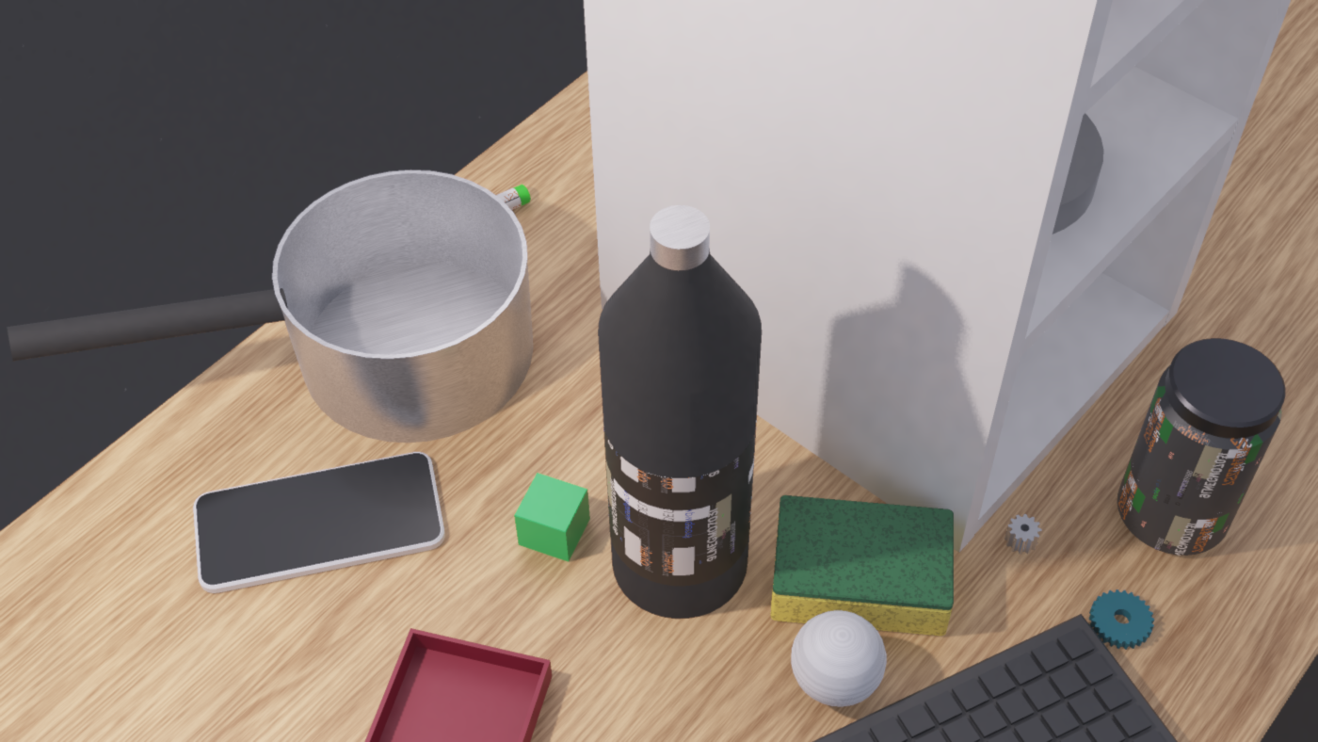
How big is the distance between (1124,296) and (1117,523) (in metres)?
0.19

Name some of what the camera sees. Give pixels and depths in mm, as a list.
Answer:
- gear (1118, 630): 1015 mm
- bottle (680, 422): 869 mm

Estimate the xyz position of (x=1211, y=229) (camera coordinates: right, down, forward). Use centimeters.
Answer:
(41.7, -10.7, 123.5)

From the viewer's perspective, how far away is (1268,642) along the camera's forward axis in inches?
40.01

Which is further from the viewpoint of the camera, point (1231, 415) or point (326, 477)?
point (326, 477)

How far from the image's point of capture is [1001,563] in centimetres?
105.4

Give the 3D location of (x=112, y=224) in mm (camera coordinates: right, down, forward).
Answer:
(-753, -202, 2255)

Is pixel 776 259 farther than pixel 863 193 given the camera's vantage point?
Yes

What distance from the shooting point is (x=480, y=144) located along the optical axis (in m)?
2.35

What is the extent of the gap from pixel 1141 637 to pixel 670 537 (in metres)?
0.30

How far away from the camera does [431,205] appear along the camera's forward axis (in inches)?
46.04

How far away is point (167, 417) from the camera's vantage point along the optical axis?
1.13 metres

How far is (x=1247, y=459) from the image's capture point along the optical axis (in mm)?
970

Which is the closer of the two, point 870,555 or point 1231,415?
point 1231,415

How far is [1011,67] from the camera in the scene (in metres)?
0.77

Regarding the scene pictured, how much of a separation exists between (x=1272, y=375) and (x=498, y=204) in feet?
1.69

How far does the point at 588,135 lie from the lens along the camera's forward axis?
1.31 metres

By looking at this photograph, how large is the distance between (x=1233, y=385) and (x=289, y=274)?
61.7 cm
